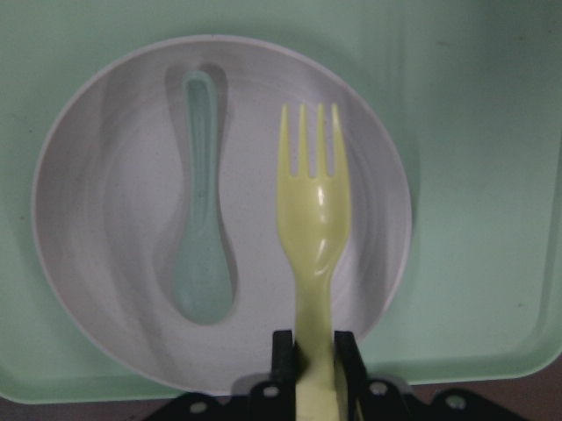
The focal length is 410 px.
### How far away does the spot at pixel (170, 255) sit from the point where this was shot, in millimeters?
approx. 242 mm

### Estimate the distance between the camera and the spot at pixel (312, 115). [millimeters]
approx. 212 mm

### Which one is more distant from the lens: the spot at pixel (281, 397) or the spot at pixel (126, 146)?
the spot at pixel (126, 146)

